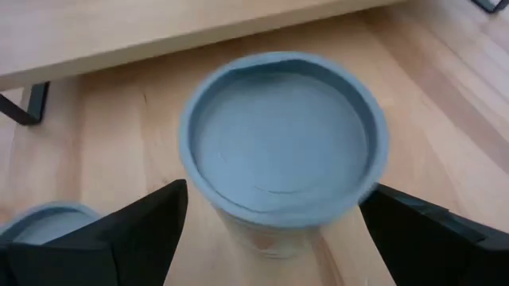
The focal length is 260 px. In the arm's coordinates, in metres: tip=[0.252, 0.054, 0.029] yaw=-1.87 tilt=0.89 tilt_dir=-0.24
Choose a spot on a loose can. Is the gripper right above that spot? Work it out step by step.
Loose can: pixel (282, 151)
Where the gripper would land: (278, 188)
Offset right in the picture ≈ 0.002 m
Offset up in the picture ≈ 0.002 m
Picture right, in the arm's axes = (cos(yaw), sin(yaw)) = (cos(-1.87), sin(-1.87)) = (-0.295, -0.956)
Picture up, in the arm's axes = (-sin(yaw), cos(yaw)) = (0.956, -0.295)
Move = offset right * picture right + offset up * picture up = 0.002 * (-0.295, -0.956) + 0.002 * (0.956, -0.295) = (0.001, -0.003) m
Goal = tip + move = (0.252, 0.054) + (0.001, -0.003) = (0.253, 0.051) m
Distance to move = sqrt(0.001^2 + (-0.003)^2) = 0.003 m
Lined up (within 0.02 m)? 0.003 < 0.02, so yes
